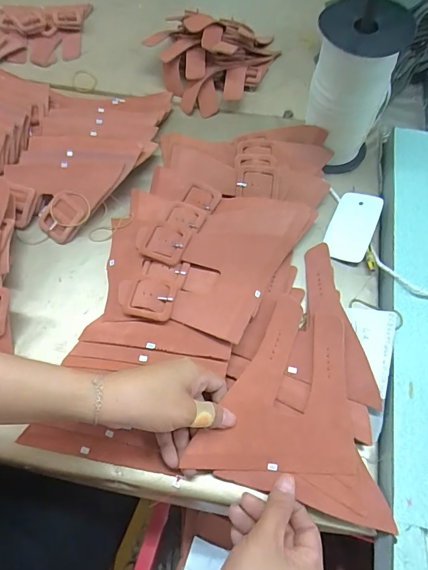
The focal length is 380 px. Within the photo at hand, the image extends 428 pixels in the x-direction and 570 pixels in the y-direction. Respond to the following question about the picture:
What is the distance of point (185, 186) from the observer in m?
0.492

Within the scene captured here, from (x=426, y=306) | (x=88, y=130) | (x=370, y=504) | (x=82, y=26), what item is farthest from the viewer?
(x=82, y=26)

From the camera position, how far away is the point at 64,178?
1.581 ft

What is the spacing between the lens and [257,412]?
357mm

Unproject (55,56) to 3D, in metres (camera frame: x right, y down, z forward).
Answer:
(-0.268, -0.388, 0.655)

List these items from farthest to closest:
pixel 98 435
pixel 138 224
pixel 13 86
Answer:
pixel 13 86 > pixel 138 224 > pixel 98 435

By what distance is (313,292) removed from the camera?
1.380ft

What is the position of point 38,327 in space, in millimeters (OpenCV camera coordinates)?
(-192, 48, 420)

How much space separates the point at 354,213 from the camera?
0.475 metres

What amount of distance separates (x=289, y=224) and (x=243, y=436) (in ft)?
0.797

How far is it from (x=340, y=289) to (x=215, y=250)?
14.9 cm

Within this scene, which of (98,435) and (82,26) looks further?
(82,26)

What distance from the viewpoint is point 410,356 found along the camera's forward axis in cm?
37.0

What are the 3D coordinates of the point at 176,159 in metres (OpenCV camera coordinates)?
(-0.052, -0.173, 0.526)

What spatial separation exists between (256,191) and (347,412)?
0.865 feet

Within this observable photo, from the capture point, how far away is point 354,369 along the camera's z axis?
0.366 meters

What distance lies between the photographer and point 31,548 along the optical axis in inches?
16.36

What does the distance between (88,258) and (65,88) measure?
332mm

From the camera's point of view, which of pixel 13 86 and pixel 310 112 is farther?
pixel 13 86

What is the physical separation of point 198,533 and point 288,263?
1.152ft

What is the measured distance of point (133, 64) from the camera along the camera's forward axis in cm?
63.9

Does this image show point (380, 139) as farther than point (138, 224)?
Yes

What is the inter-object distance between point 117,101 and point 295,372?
1.519ft
